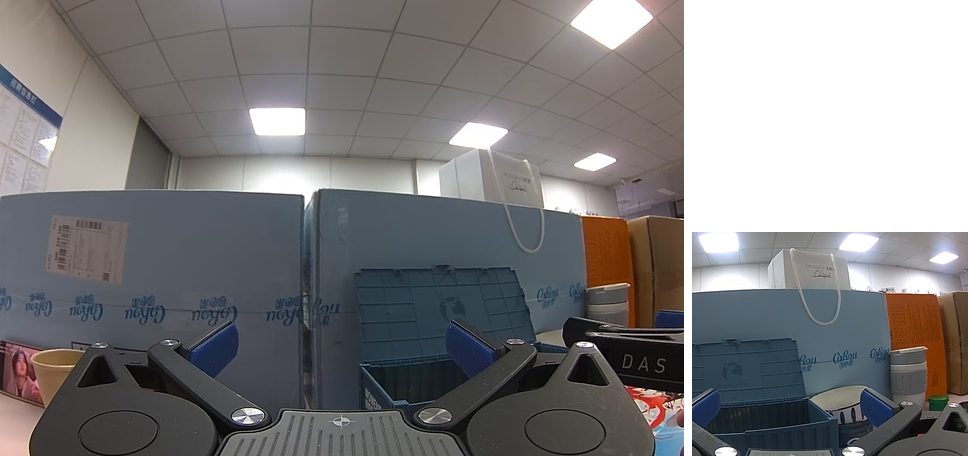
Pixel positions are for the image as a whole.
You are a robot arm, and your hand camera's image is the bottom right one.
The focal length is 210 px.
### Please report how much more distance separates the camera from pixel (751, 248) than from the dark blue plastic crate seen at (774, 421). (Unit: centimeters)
294.4 cm

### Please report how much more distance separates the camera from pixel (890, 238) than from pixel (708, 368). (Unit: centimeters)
312.4 cm

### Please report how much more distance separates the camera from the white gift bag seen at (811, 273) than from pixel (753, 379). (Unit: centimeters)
13.1 cm

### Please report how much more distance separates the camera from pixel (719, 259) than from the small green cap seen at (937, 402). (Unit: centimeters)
294.5 cm

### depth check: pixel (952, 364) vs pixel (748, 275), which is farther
pixel (748, 275)

